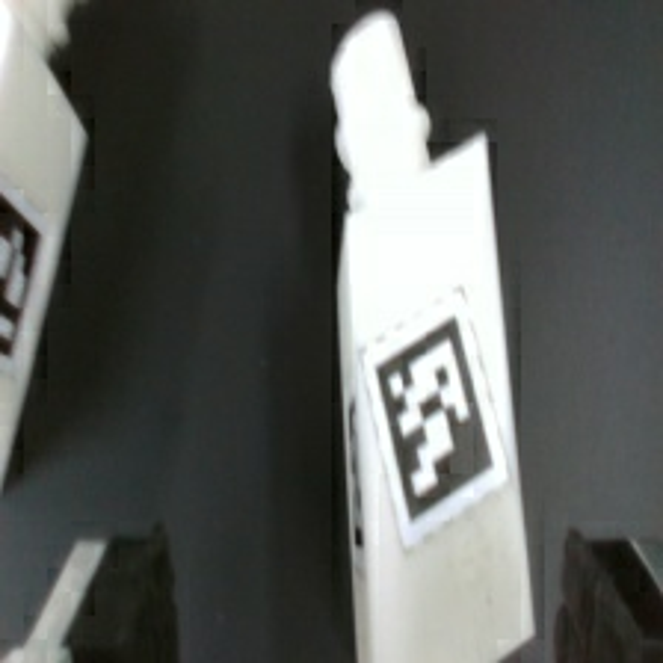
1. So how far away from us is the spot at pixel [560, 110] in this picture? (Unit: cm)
15.0 cm
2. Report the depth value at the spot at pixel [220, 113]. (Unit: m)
0.142 m
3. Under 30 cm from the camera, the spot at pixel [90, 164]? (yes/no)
Yes
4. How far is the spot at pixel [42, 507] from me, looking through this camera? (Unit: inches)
5.0 in
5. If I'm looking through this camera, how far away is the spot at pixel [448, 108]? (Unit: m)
0.148 m
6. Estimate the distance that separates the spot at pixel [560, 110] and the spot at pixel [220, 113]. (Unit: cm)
10.7 cm
